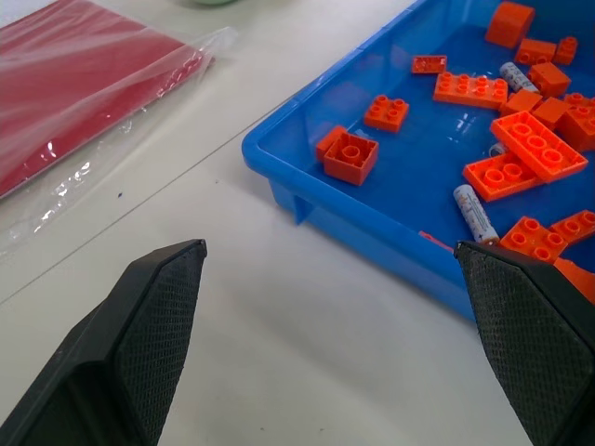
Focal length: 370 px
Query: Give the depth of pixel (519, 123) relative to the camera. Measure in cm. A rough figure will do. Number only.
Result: 25
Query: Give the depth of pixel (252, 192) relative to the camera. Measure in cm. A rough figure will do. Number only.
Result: 27
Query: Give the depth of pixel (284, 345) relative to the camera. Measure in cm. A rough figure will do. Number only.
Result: 21
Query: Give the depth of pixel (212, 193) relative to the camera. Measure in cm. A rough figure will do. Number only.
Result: 28
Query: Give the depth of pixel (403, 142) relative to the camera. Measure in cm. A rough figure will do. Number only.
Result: 29
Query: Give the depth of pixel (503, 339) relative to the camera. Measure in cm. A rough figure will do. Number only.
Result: 8
